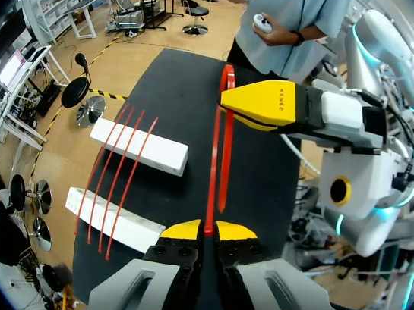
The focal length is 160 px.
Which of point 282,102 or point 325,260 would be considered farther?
point 325,260

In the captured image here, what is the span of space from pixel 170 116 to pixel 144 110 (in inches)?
4.00

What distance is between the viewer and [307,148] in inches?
57.86

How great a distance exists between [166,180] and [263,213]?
1.045ft

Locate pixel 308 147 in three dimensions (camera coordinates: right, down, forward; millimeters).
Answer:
(1074, -78, 1474)

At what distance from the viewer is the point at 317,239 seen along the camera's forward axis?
0.927m

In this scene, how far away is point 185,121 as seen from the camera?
20.63 inches

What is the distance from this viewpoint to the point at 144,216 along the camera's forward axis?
1.386 ft

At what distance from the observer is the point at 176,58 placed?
611 millimetres

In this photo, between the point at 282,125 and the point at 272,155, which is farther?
the point at 272,155

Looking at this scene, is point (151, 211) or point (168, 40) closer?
point (151, 211)

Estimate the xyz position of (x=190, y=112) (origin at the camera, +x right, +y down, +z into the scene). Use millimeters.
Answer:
(-58, -145, 536)

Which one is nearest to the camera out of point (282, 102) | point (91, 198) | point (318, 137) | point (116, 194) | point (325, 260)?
point (282, 102)

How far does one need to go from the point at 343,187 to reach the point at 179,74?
25.14 inches

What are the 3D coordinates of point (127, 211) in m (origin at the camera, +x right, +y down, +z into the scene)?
(-0.238, 0.167, 0.417)

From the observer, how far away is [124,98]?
1389 mm

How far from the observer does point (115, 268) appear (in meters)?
0.354

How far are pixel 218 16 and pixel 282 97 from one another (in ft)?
10.434

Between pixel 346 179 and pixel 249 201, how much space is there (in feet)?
1.279

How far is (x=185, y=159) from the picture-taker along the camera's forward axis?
1.384 ft

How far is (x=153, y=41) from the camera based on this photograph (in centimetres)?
169.1

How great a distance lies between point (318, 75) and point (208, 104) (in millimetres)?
2073

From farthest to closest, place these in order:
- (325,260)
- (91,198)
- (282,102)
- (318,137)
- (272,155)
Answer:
(325,260)
(272,155)
(91,198)
(318,137)
(282,102)
